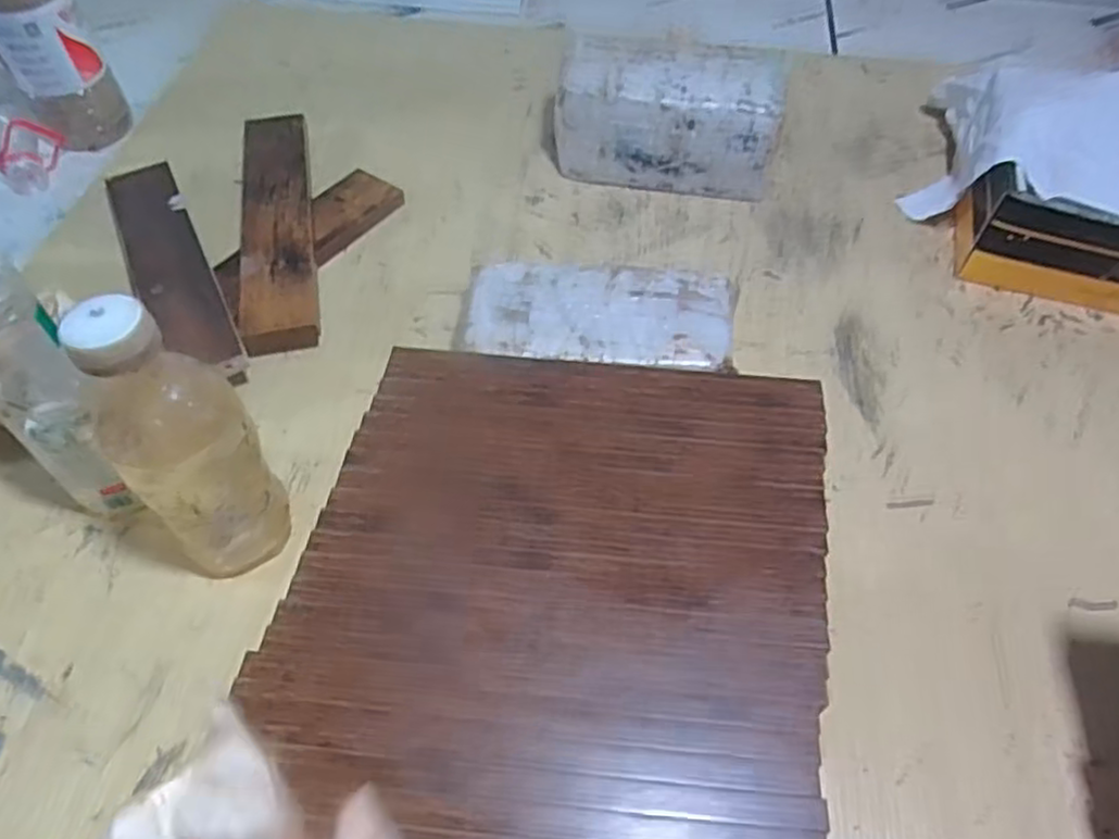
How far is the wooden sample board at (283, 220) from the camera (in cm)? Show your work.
Edges: (277, 117), (277, 353)
Actual span ~ 21.7 cm
Apparent span = 353 - 117 = 236 px
Focal length ~ 750 px
Distance from the camera = focal length * actual span / apparent span = 750 * 21.7 / 236 = 69.0 cm
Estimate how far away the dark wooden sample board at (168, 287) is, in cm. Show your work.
Edges: (141, 167), (234, 385)
Actual span ~ 20.3 cm
Apparent span = sqrt((234 - 141)**2 + (385 - 167)**2) = 237 px
Distance from the camera = focal length * actual span / apparent span = 750 * 20.3 / 237 = 64.2 cm
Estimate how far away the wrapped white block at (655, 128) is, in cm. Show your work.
Edges: (554, 104), (779, 128)
Actual span ~ 22.4 cm
Apparent span = sqrt((779 - 554)**2 + (128 - 104)**2) = 226 px
Distance from the camera = focal length * actual span / apparent span = 750 * 22.4 / 226 = 74.3 cm
